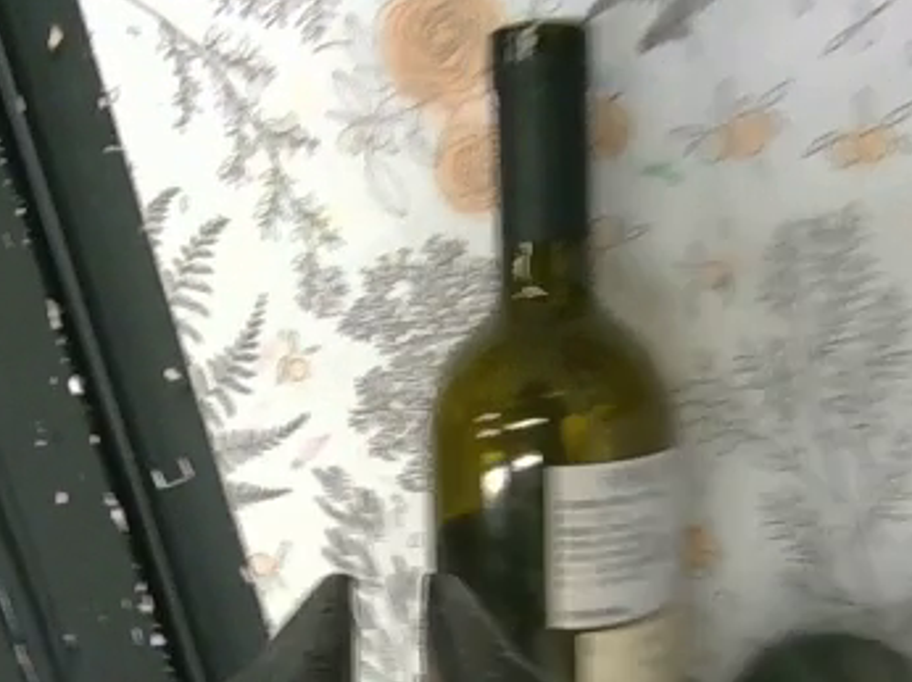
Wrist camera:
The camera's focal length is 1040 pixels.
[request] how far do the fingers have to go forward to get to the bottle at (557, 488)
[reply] 9cm
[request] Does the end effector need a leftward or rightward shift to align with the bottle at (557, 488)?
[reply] Right
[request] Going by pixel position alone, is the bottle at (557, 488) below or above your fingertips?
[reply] Above
